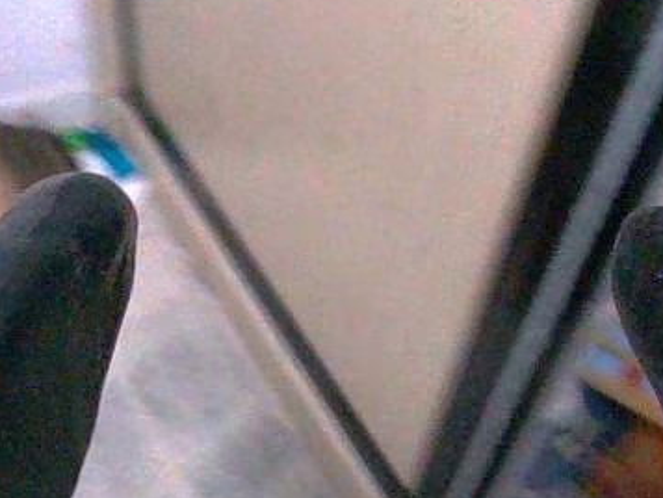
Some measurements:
Q1. Can you tell how far pixel column 216, row 270 is from the camera?
A1. It's roughly 953 mm from the lens.

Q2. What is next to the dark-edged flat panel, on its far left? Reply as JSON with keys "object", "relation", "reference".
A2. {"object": "black gripper finger", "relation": "next to", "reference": "dark-edged flat panel"}

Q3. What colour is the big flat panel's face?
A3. Beige

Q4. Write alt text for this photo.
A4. A blurry close-up of a flat panel with dark edges, seen between two gripper fingers.

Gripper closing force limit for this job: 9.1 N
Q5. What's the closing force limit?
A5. 9.1 N

Q6. If I'm looking through this camera, how far away is the point at column 359, row 67?
A6. Its depth is about 553 mm.

Q7. Between pixel column 377, row 82 and pixel column 153, row 52, which is further from where the shot was taken?
A7. Pixel column 153, row 52 is the more distant one.

